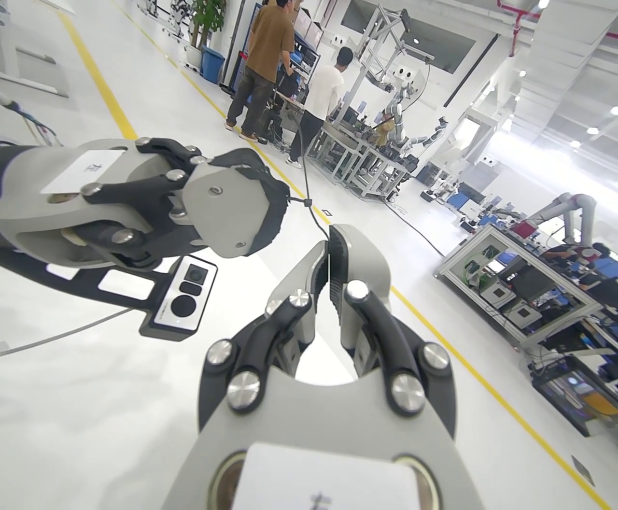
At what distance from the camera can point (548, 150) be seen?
186.79 inches

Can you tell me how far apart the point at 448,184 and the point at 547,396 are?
197.92 inches

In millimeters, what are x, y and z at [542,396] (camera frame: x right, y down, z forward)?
(2049, 1505, 2044)

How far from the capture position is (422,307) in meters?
2.173

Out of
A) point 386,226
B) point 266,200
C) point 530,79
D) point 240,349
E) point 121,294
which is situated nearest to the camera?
point 240,349

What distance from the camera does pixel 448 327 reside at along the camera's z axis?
215.0 centimetres

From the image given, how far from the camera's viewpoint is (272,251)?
164.7 centimetres

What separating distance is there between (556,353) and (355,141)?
378.2 centimetres

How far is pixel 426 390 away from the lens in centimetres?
6.0

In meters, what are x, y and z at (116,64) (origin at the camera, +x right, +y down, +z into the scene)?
(-2.603, -2.147, 2.648)

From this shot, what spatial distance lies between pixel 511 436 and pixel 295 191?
286.8cm

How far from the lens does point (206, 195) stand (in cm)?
10.1

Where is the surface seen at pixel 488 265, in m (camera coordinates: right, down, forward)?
(2.072, 0.346, 2.770)

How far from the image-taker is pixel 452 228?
5272 millimetres

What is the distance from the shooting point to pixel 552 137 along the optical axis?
15.422ft

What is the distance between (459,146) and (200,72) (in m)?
5.995

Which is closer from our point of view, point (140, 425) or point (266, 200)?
point (266, 200)

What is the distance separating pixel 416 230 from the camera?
4.090 m

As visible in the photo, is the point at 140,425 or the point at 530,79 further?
the point at 530,79

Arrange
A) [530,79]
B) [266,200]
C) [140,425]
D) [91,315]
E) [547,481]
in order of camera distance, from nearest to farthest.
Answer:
[266,200] < [140,425] < [91,315] < [547,481] < [530,79]

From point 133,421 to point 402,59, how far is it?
5.532 metres

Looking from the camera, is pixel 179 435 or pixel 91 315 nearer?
pixel 179 435
